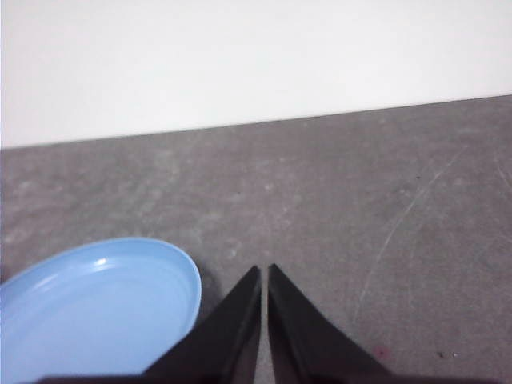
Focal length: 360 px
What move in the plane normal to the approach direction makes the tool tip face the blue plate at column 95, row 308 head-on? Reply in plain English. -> The in-plane displacement between the gripper axis and the blue plate at column 95, row 308 amounts to 5.7 inches left and 5.3 inches down.
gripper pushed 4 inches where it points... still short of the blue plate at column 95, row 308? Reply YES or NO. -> YES.
